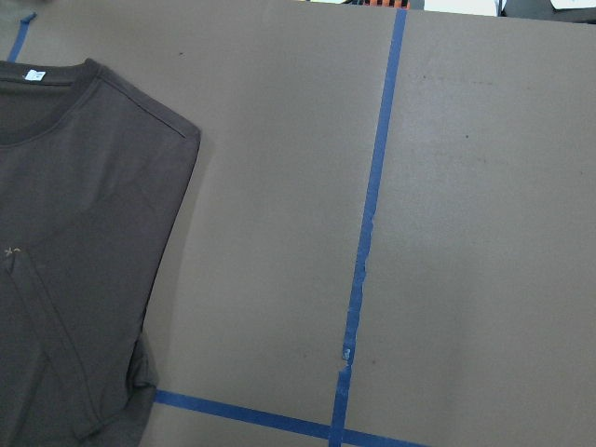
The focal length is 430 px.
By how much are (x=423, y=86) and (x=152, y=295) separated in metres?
0.314

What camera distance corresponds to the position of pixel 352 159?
39.4cm

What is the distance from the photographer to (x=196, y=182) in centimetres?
40.0

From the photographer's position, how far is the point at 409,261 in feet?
1.187

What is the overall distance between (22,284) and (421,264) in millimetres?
351

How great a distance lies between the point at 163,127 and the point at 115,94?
6.8cm

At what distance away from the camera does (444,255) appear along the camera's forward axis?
1.182 ft

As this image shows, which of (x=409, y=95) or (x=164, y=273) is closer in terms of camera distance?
(x=164, y=273)

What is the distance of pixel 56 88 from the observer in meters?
0.445

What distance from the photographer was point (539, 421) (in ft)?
1.043

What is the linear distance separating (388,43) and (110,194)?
30.7cm

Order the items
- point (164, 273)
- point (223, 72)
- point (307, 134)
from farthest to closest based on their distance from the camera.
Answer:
point (223, 72), point (307, 134), point (164, 273)

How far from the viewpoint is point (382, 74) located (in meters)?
0.417

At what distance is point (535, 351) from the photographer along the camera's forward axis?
1.090 feet

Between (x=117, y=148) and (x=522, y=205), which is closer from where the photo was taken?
(x=522, y=205)

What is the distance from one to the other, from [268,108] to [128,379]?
271mm

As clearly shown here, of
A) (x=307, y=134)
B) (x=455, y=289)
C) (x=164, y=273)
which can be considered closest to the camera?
(x=455, y=289)

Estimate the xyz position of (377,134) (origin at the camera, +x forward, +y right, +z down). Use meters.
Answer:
(0.399, 0.073, -0.081)

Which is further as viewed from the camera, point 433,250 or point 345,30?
point 345,30

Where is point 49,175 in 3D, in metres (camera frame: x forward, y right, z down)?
(0.416, -0.241, -0.045)

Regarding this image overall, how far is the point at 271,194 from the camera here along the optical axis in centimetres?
39.1

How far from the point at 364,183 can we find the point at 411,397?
18.0 centimetres

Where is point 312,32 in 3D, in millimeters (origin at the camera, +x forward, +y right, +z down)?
(438, 13, -193)
